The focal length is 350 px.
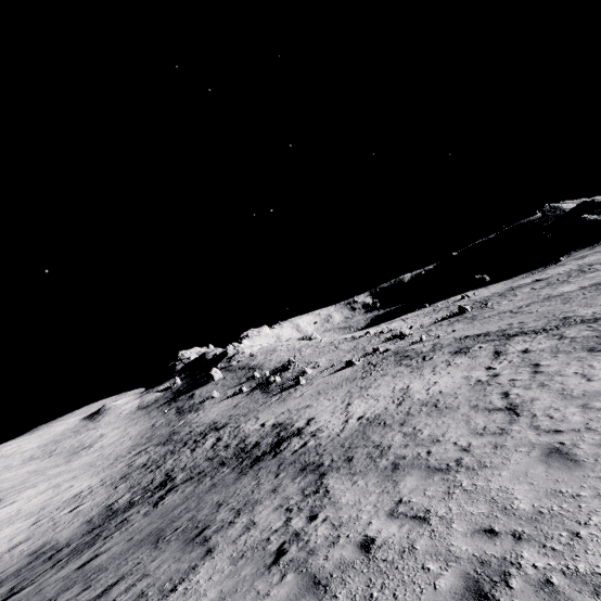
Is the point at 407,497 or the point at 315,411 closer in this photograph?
the point at 407,497

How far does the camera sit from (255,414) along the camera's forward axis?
3665 cm

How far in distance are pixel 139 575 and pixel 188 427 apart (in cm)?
4259

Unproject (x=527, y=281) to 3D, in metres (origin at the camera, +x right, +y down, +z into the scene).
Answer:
(43.09, -3.63, 68.32)

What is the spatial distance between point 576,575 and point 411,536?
7.98 feet

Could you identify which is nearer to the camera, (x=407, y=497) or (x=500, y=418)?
(x=407, y=497)

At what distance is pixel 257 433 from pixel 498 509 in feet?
76.9

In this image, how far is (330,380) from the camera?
3979 centimetres

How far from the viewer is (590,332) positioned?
58.6 ft

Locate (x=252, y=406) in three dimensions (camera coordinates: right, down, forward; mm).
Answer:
(-6220, 13344, 44160)

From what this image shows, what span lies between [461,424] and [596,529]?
6.65m

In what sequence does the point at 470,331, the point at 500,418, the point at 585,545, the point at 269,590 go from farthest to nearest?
the point at 470,331
the point at 500,418
the point at 269,590
the point at 585,545

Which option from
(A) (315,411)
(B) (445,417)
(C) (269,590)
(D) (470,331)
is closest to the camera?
(C) (269,590)

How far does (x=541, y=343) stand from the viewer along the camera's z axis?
1951 cm

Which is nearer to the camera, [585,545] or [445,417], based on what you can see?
[585,545]

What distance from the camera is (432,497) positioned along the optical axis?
7.20 meters

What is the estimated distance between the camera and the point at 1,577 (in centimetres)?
1635

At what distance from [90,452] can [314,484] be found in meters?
63.8

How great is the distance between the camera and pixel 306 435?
19049mm

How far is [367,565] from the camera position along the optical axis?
5.65m

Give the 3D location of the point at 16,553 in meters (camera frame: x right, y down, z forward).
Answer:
(-16.50, 14.70, 20.03)

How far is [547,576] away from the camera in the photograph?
4236 mm

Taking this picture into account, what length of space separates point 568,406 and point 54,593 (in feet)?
50.1
